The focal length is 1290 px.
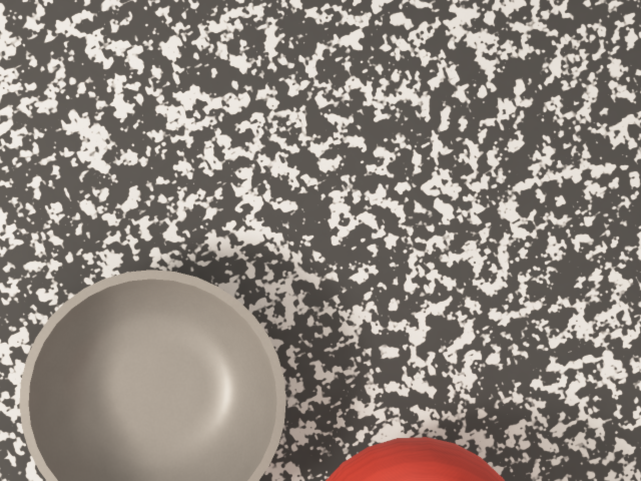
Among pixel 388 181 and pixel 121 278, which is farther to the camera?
pixel 388 181

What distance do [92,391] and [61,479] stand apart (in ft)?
0.116

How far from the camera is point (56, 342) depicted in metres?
0.434

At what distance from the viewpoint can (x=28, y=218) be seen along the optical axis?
451mm

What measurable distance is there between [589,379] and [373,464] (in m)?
0.096

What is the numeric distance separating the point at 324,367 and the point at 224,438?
4.3 cm

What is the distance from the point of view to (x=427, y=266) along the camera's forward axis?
459 millimetres

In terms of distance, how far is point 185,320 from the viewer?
0.450 meters

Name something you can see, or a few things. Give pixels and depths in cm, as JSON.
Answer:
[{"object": "bowl", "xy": [152, 385], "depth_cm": 45.3}]

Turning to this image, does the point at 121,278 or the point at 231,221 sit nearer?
the point at 121,278

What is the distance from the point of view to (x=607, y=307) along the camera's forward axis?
463 mm

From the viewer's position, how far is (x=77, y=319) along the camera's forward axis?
43.5cm

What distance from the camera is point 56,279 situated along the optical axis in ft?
1.485

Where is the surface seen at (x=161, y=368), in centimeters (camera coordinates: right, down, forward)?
(-5.6, 4.5, 45.2)

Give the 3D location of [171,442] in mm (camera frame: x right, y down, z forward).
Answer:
(-52, 71, 454)

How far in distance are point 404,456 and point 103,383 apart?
11.1 centimetres

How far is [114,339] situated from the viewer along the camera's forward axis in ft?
1.478
